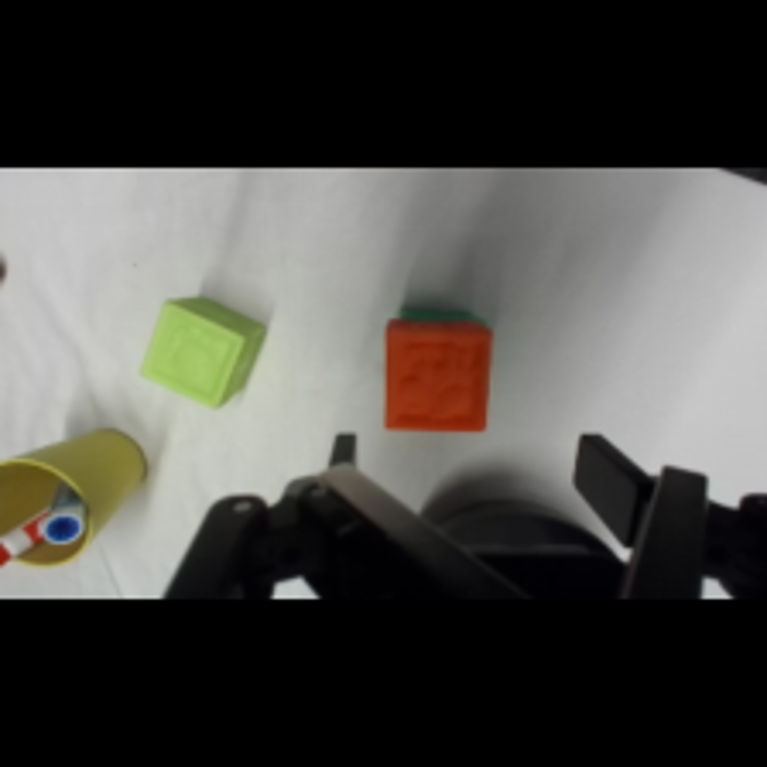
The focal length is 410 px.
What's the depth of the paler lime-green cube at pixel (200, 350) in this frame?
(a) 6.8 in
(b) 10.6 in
(b)
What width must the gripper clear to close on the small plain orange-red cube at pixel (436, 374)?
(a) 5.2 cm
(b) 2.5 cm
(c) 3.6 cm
(a)
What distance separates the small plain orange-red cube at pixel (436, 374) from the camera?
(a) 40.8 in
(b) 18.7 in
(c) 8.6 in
(c)
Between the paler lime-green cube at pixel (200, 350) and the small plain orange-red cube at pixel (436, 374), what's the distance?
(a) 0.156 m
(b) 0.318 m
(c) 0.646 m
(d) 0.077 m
(a)
